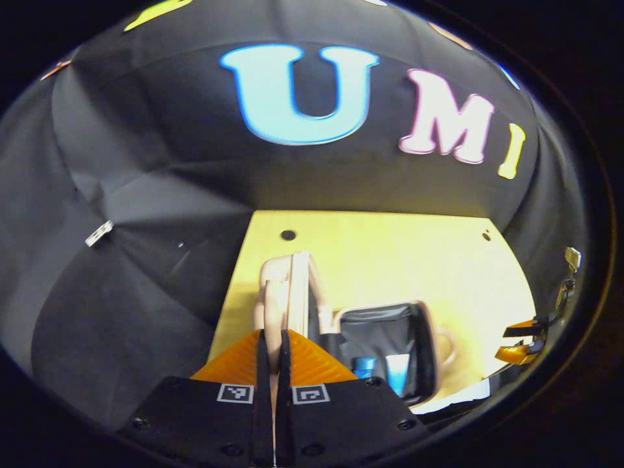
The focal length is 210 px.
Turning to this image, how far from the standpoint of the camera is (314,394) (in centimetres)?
6.1

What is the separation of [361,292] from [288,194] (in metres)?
0.38

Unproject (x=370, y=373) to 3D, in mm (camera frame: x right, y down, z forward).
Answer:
(132, 311, 320)

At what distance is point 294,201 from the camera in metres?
0.65

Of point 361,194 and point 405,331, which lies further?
point 361,194

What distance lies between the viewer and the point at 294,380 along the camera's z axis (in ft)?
0.25

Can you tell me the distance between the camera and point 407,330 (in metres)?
0.39

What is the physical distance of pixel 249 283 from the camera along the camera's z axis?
52.3 centimetres

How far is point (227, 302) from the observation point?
47.4 centimetres

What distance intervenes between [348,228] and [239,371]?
0.62 meters

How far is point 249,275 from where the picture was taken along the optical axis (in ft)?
1.78

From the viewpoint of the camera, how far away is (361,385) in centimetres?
6.6

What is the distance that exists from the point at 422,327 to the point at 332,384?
39.5cm

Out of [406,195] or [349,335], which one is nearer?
[349,335]

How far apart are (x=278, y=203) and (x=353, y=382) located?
2.075 ft

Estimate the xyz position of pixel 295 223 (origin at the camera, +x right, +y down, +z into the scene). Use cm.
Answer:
(-5.4, -4.0, 68.7)

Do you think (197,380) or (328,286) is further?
(328,286)

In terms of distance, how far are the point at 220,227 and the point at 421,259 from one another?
69.4cm

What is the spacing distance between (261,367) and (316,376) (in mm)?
29

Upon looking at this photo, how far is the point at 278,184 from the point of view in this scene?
0.58 meters

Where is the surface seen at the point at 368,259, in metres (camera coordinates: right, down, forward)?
(0.166, 0.080, 0.590)

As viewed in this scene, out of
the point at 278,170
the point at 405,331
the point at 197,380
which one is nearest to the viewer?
the point at 197,380

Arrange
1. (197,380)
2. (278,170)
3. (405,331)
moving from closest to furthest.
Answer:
(197,380)
(405,331)
(278,170)
